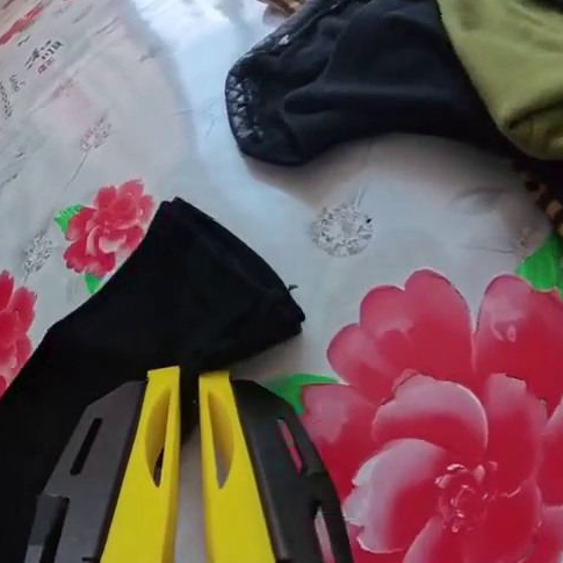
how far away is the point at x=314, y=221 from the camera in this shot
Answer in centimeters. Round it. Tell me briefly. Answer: It's about 23 centimetres away.
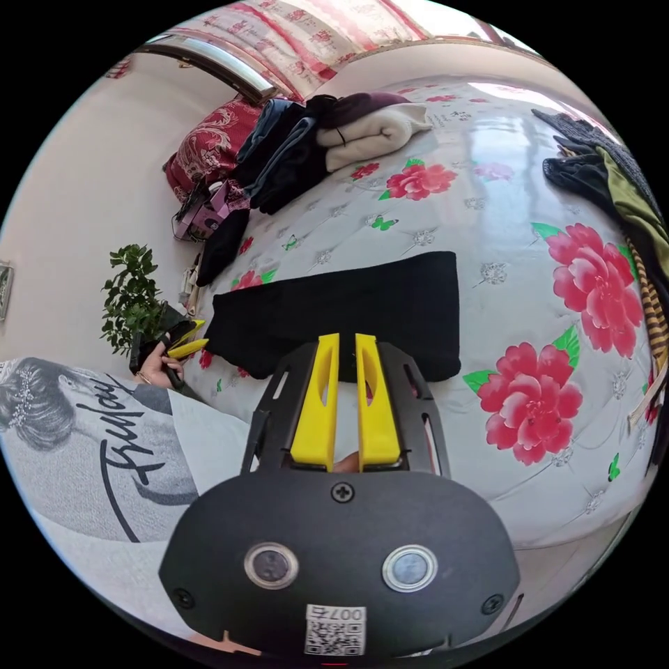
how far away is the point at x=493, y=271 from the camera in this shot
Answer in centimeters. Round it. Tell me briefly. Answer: It's about 22 centimetres away.
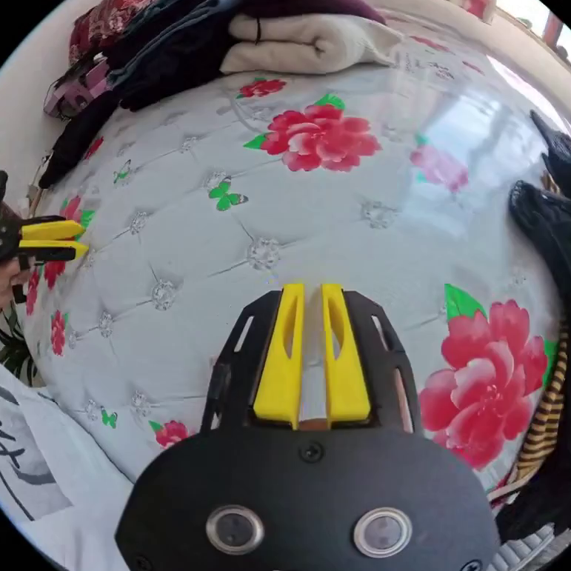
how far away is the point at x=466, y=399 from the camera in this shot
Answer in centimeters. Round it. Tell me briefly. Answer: It's about 16 centimetres away.
